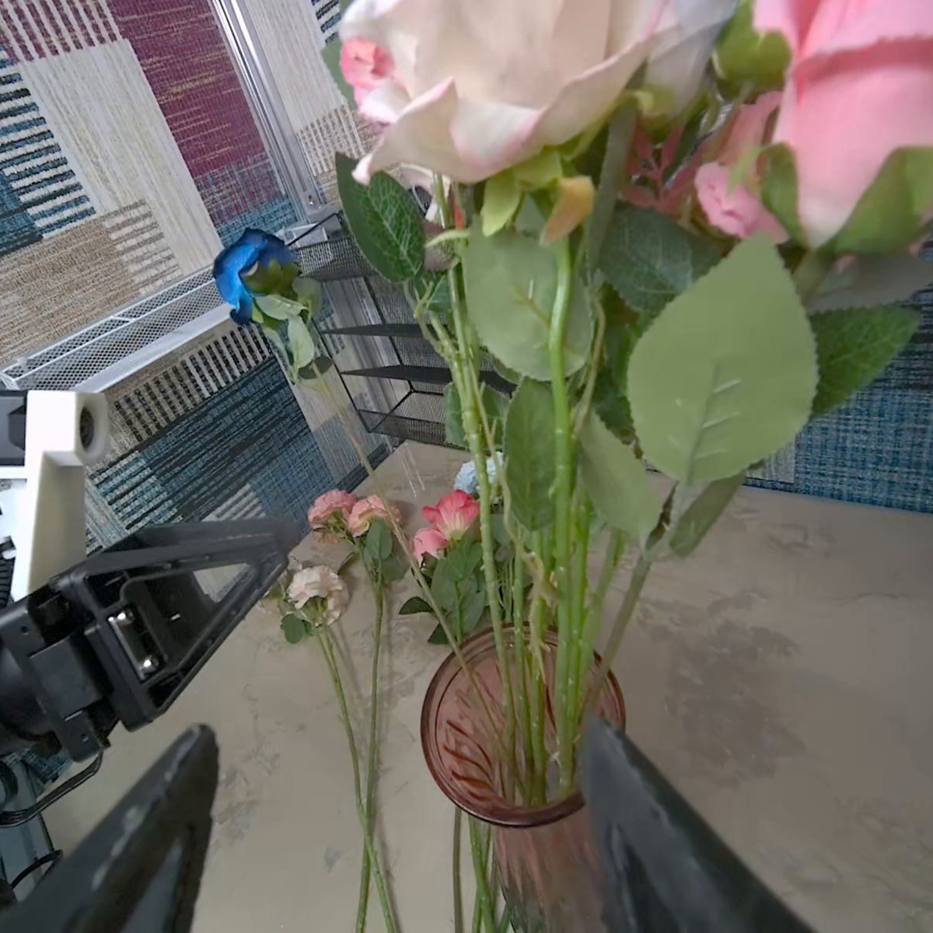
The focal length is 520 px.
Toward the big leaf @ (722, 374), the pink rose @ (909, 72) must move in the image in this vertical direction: down.
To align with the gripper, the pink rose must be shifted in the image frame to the left.
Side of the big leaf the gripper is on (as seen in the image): left
